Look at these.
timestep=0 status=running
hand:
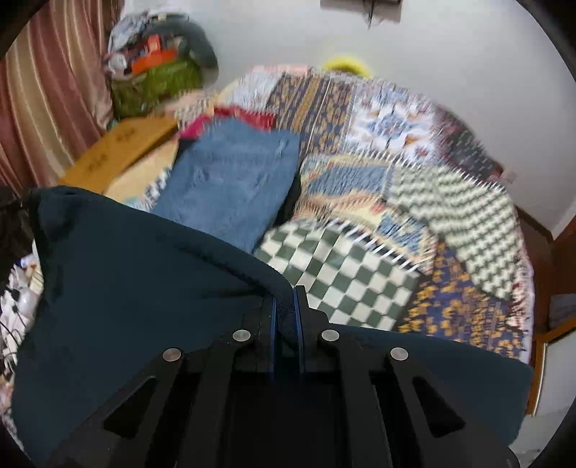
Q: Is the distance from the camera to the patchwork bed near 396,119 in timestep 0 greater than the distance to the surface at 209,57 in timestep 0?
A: no
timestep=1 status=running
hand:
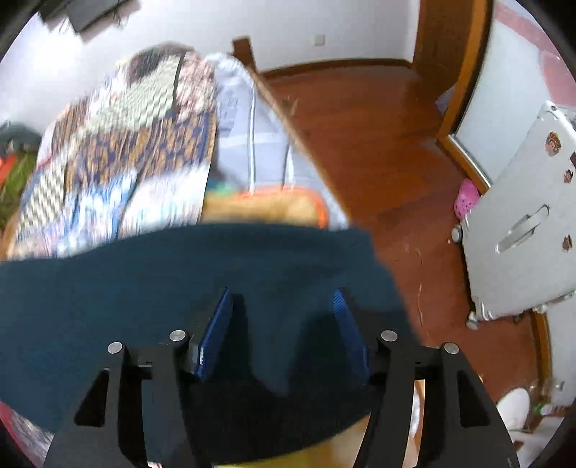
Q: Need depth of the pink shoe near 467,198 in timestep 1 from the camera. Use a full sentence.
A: Along the camera's viewing axis, the pink shoe near 467,198 in timestep 1 is 26.4 inches out.
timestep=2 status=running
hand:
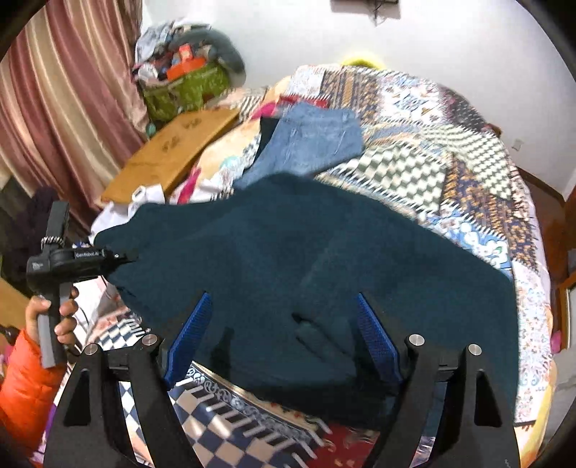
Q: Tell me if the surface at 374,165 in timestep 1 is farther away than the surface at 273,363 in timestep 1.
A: yes
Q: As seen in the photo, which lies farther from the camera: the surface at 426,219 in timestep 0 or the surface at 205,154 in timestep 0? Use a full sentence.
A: Comparing how far the surface at 426,219 in timestep 0 and the surface at 205,154 in timestep 0 are from the camera, the farther is the surface at 205,154 in timestep 0.
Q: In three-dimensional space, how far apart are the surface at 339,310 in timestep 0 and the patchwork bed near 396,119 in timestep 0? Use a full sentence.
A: The real-world distance between the surface at 339,310 in timestep 0 and the patchwork bed near 396,119 in timestep 0 is approximately 17.3 inches.
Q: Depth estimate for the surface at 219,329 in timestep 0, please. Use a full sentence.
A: The surface at 219,329 in timestep 0 is at a depth of 4.6 inches.
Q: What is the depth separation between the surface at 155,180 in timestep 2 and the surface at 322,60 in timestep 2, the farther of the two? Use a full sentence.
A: Relative to the camera, the surface at 322,60 in timestep 2 is deeper than the surface at 155,180 in timestep 2 by 21.9 inches.
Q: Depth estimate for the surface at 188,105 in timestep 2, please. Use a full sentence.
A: The scene depth at the surface at 188,105 in timestep 2 is 48.2 inches.
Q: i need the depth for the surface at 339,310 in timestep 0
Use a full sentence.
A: The z-distance from the camera to the surface at 339,310 in timestep 0 is 7.5 inches.
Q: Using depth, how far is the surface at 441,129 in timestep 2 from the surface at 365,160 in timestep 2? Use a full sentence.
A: Between the surface at 441,129 in timestep 2 and the surface at 365,160 in timestep 2, the distance is 11.4 inches.
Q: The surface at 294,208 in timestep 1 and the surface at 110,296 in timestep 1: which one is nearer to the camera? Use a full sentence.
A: Of the surface at 294,208 in timestep 1 and the surface at 110,296 in timestep 1, the one in front from the camera's view is the surface at 110,296 in timestep 1.
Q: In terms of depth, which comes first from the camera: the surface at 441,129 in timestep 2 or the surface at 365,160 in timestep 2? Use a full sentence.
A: Of the surface at 441,129 in timestep 2 and the surface at 365,160 in timestep 2, nearest the camera position is the surface at 365,160 in timestep 2.
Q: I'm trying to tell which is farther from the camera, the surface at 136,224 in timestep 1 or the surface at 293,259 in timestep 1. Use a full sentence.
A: Between the surface at 136,224 in timestep 1 and the surface at 293,259 in timestep 1, the object deeper in the scene is the surface at 136,224 in timestep 1.
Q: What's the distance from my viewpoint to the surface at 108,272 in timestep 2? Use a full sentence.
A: The z-distance from the camera to the surface at 108,272 in timestep 2 is 8.4 inches.
